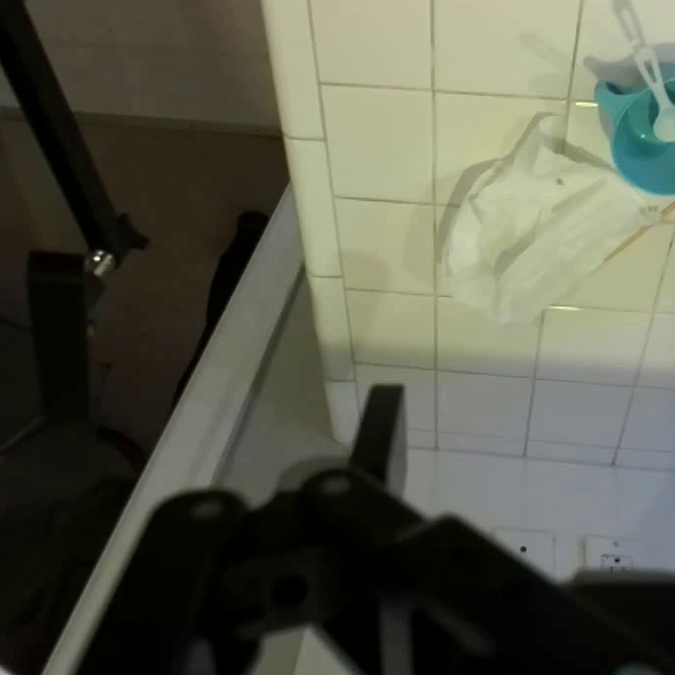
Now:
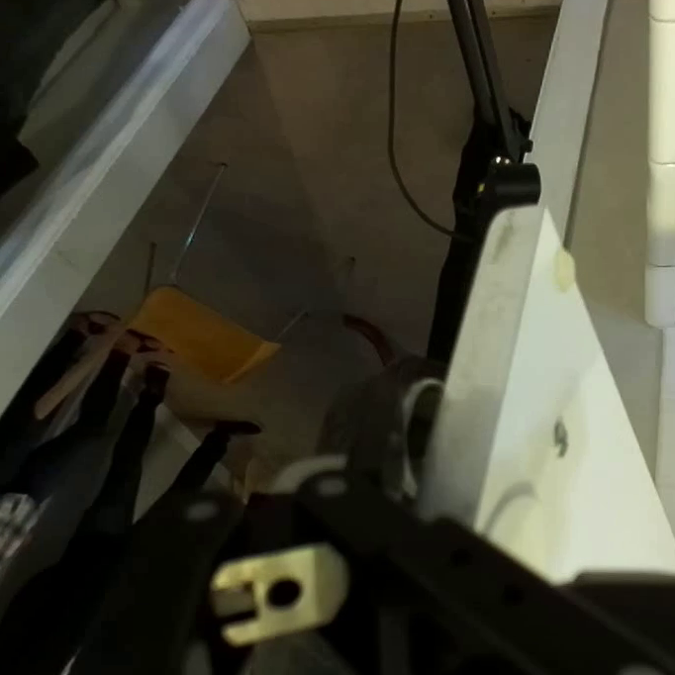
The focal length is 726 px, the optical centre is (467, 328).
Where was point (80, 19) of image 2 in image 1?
out of view
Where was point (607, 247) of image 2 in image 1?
[309, 361]
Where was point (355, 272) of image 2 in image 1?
[110, 379]
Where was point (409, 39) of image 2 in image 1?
[168, 143]
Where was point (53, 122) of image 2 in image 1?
out of view
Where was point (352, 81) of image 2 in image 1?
[108, 179]
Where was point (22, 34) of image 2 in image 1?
out of view
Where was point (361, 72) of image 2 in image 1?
[118, 171]
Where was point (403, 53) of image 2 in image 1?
[162, 157]
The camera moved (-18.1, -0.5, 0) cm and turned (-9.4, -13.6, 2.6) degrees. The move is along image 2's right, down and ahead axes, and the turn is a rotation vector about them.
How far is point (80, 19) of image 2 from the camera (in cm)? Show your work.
In image 1: out of view, so can't triangulate
Estimated depth: about 161.2 cm
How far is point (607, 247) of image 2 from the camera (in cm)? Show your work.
In image 1: (309, 361)
Lens distortion: small
With the camera's turn undone = (309, 361) rotated by (9.4, 13.6, -2.6) degrees = (483, 245)
Shift in x = 483 - 607 = -124 px
Pixels from centre = 483 - 467 = 16 px
Depth = (focal length * move right - pixels from centre * move ahead) / shift = (726 * (-18.1) - 16 * 0) / (-124) = (-13140.6 - 0) / (-124) = -13140.6 / (-124) = 106.0 cm
